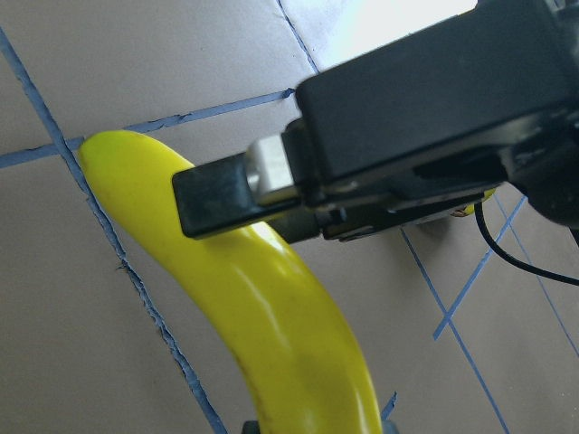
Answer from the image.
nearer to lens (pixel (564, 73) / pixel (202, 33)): Pixel (564, 73).
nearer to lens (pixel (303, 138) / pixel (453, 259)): Pixel (303, 138).
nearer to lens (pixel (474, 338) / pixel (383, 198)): Pixel (383, 198).
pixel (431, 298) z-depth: 0.625 metres.
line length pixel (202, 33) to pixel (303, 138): 0.446 metres.
